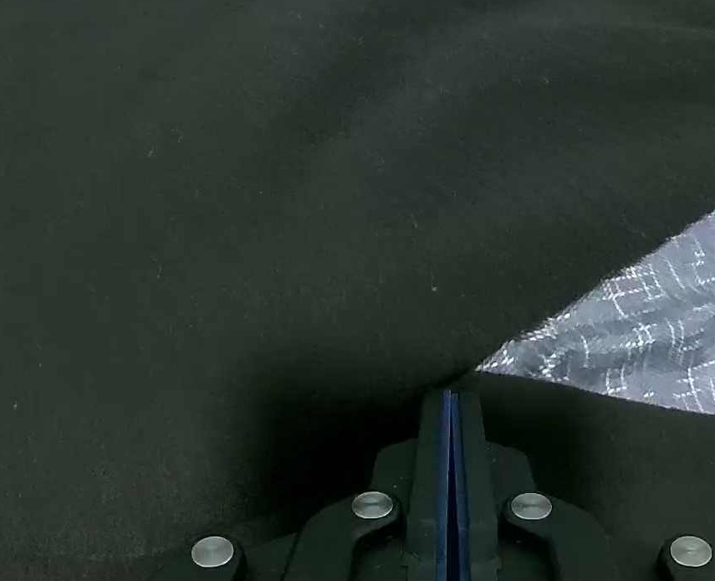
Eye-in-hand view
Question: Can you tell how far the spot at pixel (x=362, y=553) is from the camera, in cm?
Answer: About 7.5 centimeters

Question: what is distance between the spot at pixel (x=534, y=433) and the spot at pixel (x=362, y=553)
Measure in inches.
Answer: About 2.7 inches

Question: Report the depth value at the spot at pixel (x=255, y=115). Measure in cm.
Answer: About 15.2 centimeters

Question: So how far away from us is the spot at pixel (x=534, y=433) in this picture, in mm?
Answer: About 124 millimeters

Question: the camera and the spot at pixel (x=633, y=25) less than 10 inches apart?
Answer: Yes

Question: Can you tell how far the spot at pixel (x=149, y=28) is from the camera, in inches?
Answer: About 6.7 inches

